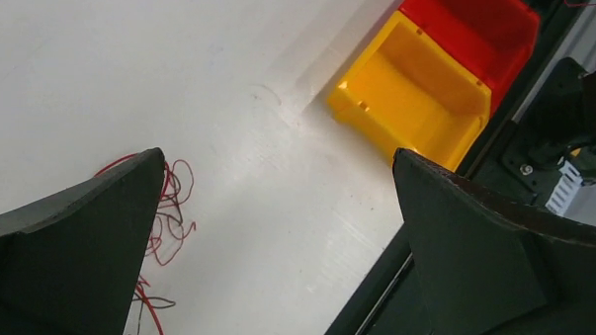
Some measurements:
Operator: So is the yellow bin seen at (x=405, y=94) left of the fingers, or right of them?
Robot: right
Operator: gripper pushed 12 centimetres where it points... still short of the yellow bin?
Robot: yes
